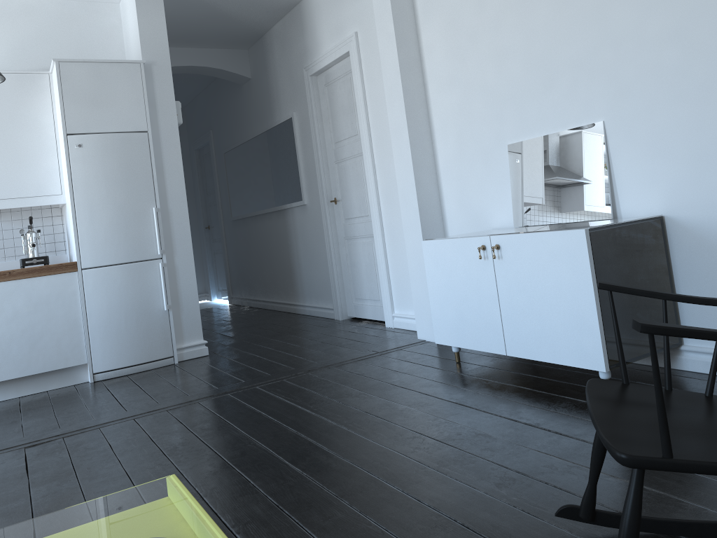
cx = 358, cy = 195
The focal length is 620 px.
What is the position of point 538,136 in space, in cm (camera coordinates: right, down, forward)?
(104, -34, 356)

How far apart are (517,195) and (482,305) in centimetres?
78

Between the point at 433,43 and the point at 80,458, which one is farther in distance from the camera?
the point at 433,43

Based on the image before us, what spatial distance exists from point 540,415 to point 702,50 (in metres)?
1.73

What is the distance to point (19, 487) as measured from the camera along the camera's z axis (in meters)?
2.50

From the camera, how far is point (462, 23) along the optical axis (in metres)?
4.03

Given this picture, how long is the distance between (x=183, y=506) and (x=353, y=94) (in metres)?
5.24

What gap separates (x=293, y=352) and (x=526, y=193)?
83.0 inches

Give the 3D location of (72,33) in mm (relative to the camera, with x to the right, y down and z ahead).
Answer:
(-2444, -1379, 5268)

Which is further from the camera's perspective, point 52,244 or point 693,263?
point 52,244

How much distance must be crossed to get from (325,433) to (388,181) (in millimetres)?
2581

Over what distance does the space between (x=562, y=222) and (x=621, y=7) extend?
1.14 metres

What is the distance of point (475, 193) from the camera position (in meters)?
4.07

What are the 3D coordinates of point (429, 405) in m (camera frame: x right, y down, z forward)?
(0.33, 0.98, 2.88)

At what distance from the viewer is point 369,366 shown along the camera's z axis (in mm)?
3821

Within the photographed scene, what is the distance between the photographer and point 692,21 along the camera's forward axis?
272cm

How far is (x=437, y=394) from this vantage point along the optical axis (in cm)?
304

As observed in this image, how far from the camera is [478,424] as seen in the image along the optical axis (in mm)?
2530

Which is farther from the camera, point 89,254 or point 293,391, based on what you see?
point 89,254

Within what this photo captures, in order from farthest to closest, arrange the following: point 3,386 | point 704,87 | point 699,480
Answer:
1. point 3,386
2. point 704,87
3. point 699,480

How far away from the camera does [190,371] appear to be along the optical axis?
4363 mm

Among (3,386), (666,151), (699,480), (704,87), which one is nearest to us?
(699,480)

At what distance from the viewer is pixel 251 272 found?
25.9 ft
